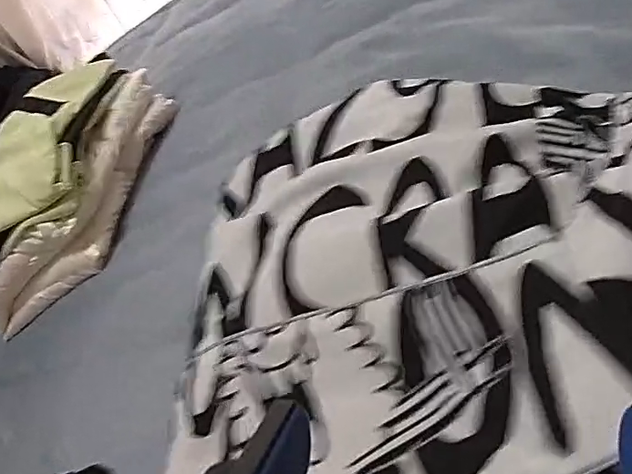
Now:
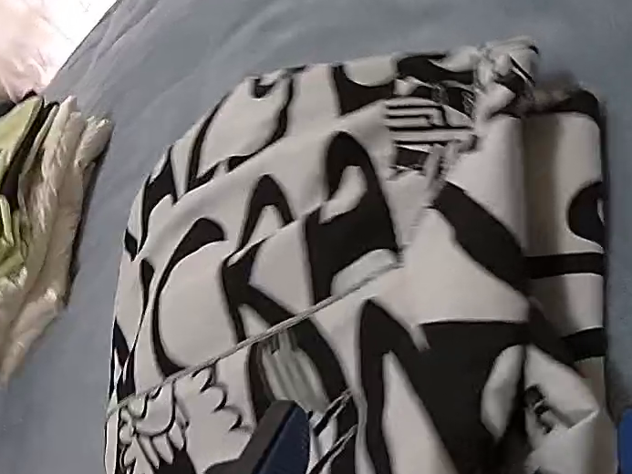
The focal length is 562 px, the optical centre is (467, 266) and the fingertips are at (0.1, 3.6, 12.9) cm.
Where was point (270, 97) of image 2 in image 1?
[417, 97]
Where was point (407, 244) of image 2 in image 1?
[566, 224]
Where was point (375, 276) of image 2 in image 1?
[535, 245]
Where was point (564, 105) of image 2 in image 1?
out of view
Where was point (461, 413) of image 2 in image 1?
[625, 344]
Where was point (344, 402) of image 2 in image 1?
[500, 343]
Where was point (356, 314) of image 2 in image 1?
[517, 272]
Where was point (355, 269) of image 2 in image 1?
[516, 238]
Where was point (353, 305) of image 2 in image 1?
[515, 265]
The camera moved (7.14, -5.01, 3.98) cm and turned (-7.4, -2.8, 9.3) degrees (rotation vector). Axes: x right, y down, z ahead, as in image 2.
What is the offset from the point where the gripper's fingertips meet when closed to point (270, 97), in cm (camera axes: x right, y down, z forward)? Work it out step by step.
Same point in image 1: (417, 97)
Lens distortion: too large to triangulate
Depth by eye ≈ 28.4 cm
Right of the camera ≈ -10.8 cm
Down from the camera ≈ -9.2 cm
From the fingertips = (right, down, depth) - fingertips = (-10.8, -9.2, 28.4) - (0.1, 3.6, 12.9) = (-10.9, -12.8, 15.5) cm
Between the fingers? no
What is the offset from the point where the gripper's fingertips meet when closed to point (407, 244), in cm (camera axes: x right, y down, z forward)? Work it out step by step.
Same point in image 1: (566, 224)
Lens distortion: small
With the camera's turn undone = (566, 224) rotated by (7.4, 2.8, -9.3) degrees = (582, 131)
Parallax in x = 582 - 407 = 175 px
Pixels from centre = 582 - 467 = 115 px
Depth = (focal length × move right - pixels from centre × move ahead) / parallax = (562 × 7.14 - 115 × 3.98) / 175 = (4012.68 - 457.7) / 175 = 3554.98 / 175 = 20.3 cm
Right of the camera = (x - centre x) × depth / focal length = (407 - 467) × 20.3 / 562 = -2.2 cm
Down from the camera = (y - centre y) × depth / focal length = (244 - 266) × 20.3 / 562 = -0.8 cm
From the fingertips = (right, down, depth) - fingertips = (-2.2, -0.8, 20.3) - (0.1, 3.6, 12.9) = (-2.3, -4.4, 7.4) cm
Between the fingers? no
